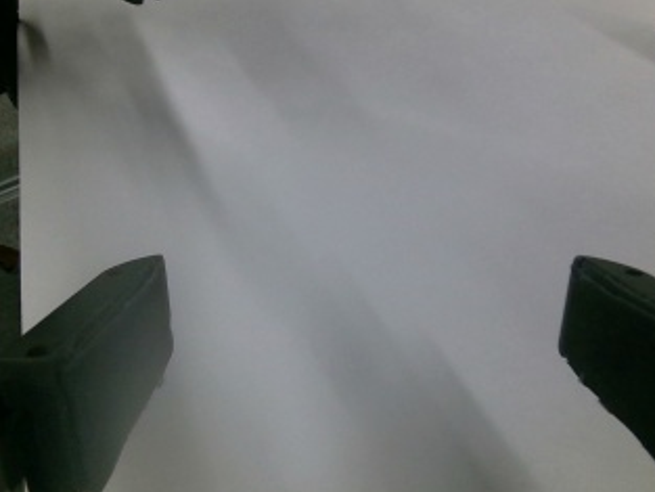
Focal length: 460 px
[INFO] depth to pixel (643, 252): 0.16 metres.
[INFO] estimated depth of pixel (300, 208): 0.19 metres.
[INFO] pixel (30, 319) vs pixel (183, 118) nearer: Pixel (30, 319).
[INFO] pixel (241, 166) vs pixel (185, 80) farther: Pixel (185, 80).
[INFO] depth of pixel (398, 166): 0.20 metres.
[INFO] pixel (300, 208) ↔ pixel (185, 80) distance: 0.12 metres.
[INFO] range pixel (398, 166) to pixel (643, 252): 0.10 metres.
